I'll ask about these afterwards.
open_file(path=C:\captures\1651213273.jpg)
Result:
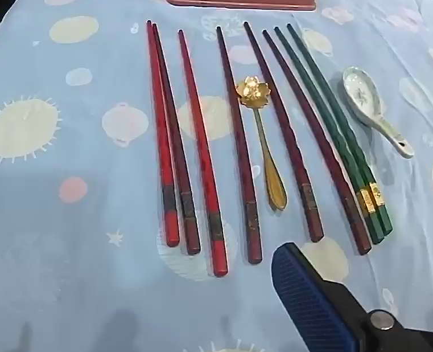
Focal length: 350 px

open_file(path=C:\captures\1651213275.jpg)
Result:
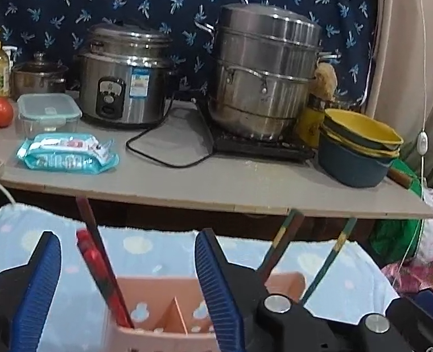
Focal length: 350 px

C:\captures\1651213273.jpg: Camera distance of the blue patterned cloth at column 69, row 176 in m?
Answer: It's about 0.222 m away.
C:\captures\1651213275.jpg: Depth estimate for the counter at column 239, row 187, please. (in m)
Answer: 0.744 m from the camera.
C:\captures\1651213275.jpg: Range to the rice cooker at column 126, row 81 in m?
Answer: It's 0.818 m away.
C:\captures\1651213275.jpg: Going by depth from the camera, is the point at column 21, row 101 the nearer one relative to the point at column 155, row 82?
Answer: yep
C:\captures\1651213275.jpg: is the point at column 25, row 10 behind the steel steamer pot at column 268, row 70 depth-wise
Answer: yep
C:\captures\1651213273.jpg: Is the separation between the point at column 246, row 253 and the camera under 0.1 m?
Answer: nope
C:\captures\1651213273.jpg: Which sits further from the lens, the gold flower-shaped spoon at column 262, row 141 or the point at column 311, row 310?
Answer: the gold flower-shaped spoon at column 262, row 141
